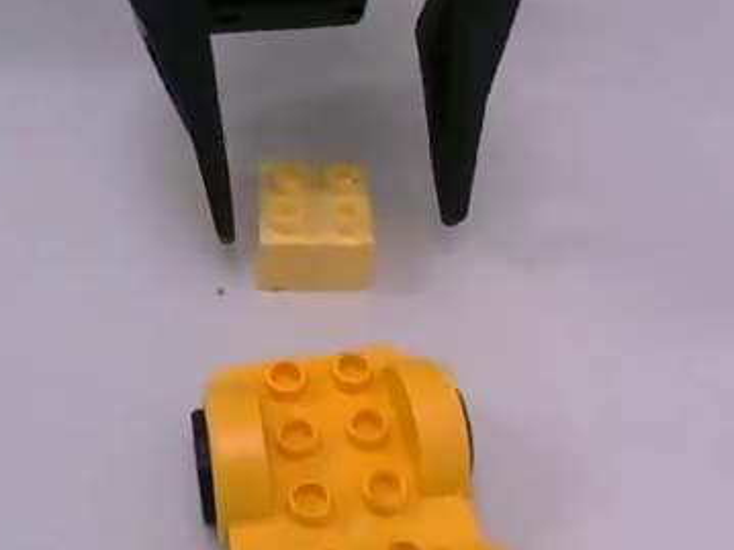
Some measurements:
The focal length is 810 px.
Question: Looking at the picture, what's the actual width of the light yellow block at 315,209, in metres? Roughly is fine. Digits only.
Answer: 0.03

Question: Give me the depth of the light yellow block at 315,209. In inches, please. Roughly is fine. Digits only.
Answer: 9

